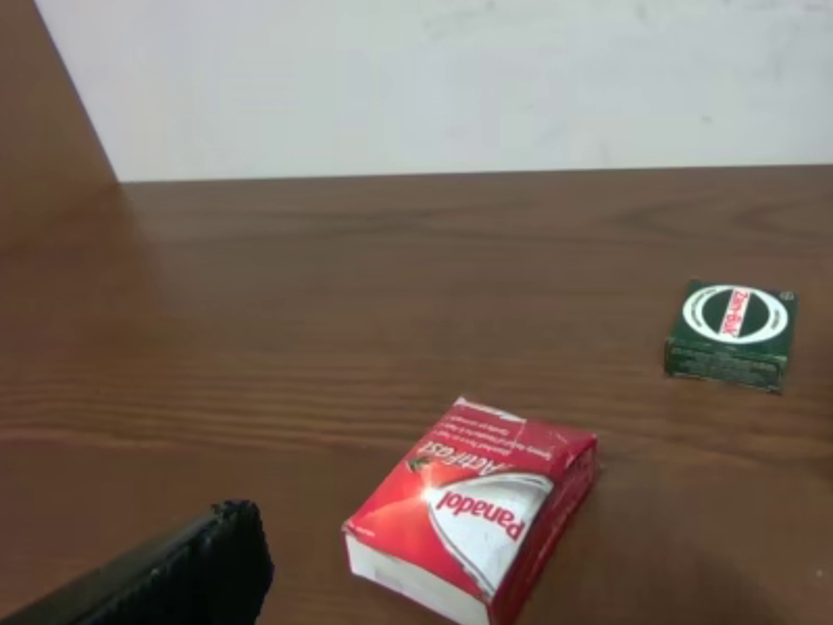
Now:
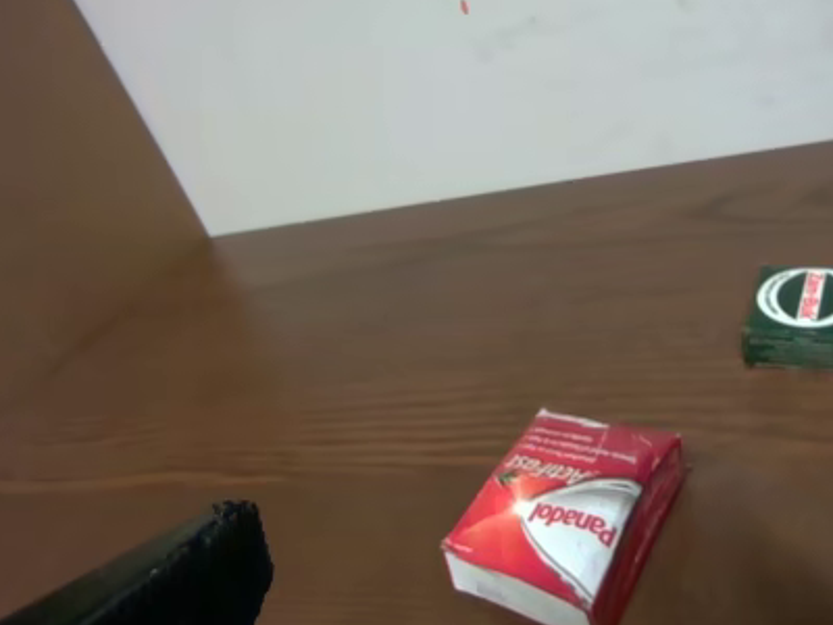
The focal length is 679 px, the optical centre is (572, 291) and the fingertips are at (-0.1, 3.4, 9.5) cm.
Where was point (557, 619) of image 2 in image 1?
[455, 610]
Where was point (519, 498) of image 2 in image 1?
[429, 485]
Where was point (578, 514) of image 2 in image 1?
[487, 506]
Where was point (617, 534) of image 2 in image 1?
[525, 529]
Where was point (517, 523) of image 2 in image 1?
[424, 511]
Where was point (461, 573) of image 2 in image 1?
[360, 557]
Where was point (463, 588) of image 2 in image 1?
[360, 573]
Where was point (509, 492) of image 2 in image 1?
[418, 478]
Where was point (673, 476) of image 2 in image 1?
[585, 475]
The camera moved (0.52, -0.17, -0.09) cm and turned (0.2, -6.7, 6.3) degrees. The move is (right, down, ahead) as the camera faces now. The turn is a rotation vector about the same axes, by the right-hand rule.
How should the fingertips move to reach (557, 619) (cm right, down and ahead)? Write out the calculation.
Same point in image 1: (455, 610)
Lens distortion: small
Without the rotation = (455, 610) rotated by (-0.2, 6.7, -6.3) degrees = (571, 616)
Shift in x = 571 − 557 = 14 px
Pixels from centre = 571 − 572 = -1 px
Depth = (focal length × move right − pixels from centre × move ahead) / shift = (679 × 0.52 − (-1) × (-0.09)) / 14 = (353.08 − 0.09) / 14 = 352.99 / 14 = 25.2 cm
Right of the camera = (x − centre x) × depth / focal length = (557 − 572) × 25.2 / 679 = -0.6 cm
Down from the camera = (y − centre y) × depth / focal length = (619 − 291) × 25.2 / 679 = 12.2 cm
From the fingertips = (right, down, depth) − fingertips = (-0.6, 12.2, 25.2) − (-0.1, 3.4, 9.5) = (-0.5, 8.8, 15.7) cm
Between the fingers? no
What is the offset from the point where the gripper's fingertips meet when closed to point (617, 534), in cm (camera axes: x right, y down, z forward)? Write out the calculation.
Same point in image 1: (525, 529)
Lens distortion: small
Without the rotation = (525, 529) rotated by (-0.2, 6.7, -6.3) degrees = (631, 531)
Shift in x = 631 − 617 = 14 px
Pixels from centre = 631 − 572 = 59 px
Depth = (focal length × move right − pixels from centre × move ahead) / shift = (679 × 0.52 − 59 × (-0.09)) / 14 = (353.08 − (-5.31)) / 14 = 358.39 / 14 = 25.6 cm
Right of the camera = (x − centre x) × depth / focal length = (617 − 572) × 25.6 / 679 = 1.7 cm
Down from the camera = (y − centre y) × depth / focal length = (534 − 291) × 25.6 / 679 = 9.2 cm
From the fingertips = (right, down, depth) − fingertips = (1.7, 9.2, 25.6) − (-0.1, 3.4, 9.5) = (1.8, 5.8, 16.1) cm
Between the fingers? no
